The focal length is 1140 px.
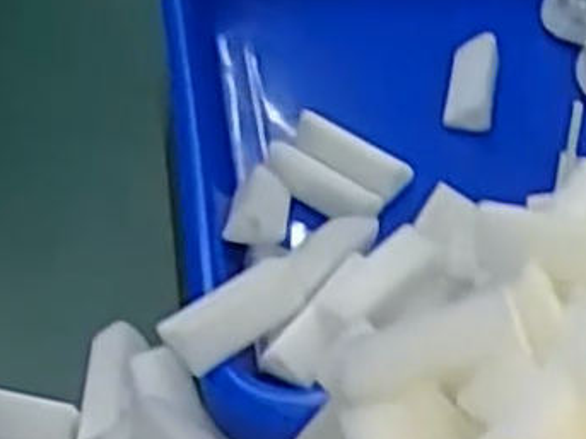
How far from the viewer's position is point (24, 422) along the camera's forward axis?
0.388 meters

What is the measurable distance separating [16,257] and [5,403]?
529 mm

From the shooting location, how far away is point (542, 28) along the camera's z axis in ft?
1.653

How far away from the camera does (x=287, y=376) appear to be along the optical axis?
1.148ft

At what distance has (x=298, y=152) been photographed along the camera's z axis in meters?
0.427

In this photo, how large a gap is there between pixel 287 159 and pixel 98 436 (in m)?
0.121

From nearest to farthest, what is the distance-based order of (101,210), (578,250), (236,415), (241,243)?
1. (578,250)
2. (236,415)
3. (241,243)
4. (101,210)

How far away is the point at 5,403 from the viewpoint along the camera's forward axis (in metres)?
0.389

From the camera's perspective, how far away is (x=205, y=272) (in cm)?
36.8

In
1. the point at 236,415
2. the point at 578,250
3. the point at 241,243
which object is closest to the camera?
the point at 578,250

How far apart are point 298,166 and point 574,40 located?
0.511 feet

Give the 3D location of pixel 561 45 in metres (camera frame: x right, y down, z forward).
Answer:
(0.119, -0.077, 0.500)

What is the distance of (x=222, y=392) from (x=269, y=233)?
6.2 centimetres

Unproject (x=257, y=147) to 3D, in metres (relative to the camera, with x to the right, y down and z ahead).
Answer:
(-0.014, -0.027, 0.431)

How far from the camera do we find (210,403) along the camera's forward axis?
13.73 inches

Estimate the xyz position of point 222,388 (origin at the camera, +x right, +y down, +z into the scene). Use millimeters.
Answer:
(-21, 52, 350)

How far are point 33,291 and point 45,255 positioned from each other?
0.104 ft

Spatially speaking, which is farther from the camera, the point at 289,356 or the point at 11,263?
the point at 11,263

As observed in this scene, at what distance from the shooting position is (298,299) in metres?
0.363

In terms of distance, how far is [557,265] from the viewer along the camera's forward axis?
0.301 m

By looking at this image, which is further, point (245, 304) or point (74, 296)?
point (74, 296)

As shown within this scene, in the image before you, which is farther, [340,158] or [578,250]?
[340,158]

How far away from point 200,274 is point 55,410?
0.073 meters
